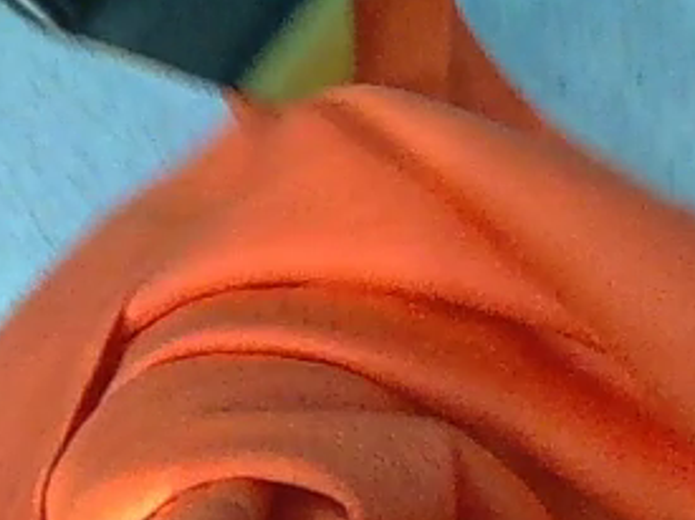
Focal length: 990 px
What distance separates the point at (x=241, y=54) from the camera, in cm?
Somewhere near 21.2 centimeters.
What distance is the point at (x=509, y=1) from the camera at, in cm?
Somewhere near 43.3 centimeters.
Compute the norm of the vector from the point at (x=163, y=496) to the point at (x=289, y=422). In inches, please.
Estimated: 0.7 inches.
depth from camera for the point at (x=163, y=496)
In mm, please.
110 millimeters, roughly.
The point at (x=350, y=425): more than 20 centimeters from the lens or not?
no
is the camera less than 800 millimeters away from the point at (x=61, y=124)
yes
